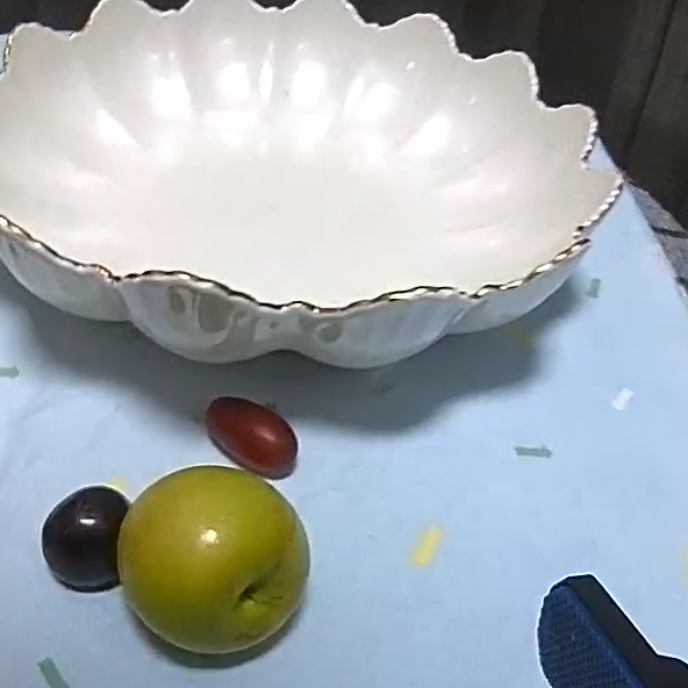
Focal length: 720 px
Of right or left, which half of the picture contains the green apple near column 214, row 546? left
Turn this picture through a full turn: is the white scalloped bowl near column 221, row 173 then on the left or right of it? left
